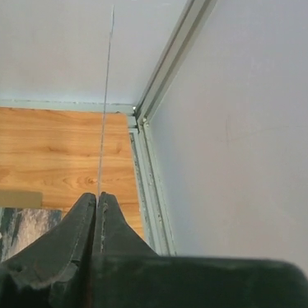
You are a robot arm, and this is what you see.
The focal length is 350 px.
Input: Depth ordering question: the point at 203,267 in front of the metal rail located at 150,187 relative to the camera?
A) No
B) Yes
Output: B)
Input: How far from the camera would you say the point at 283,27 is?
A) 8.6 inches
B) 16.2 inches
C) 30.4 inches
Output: B)
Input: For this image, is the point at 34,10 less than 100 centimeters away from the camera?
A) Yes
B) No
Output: A)
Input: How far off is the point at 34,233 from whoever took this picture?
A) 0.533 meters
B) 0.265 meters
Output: A)
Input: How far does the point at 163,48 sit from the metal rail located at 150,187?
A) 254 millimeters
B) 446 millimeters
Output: A)
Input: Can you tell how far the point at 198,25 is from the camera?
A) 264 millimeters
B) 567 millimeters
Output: B)
